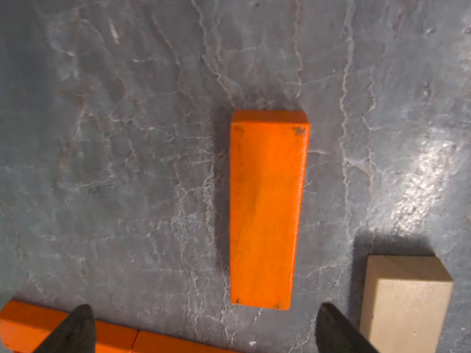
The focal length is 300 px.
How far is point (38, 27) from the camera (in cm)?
12.8
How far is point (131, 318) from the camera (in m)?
0.193
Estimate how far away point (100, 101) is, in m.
0.136
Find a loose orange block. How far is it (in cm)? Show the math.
Position in the image: (266, 206)
Edges: (265, 308), (270, 110)
Apparent size = sqrt((270 - 265)**2 + (308 - 110)**2) = 198 px
Physical size ~ 9.1 cm
Distance = focal length * physical size / apparent size = 300 * 9.1 / 198 = 13.8 cm
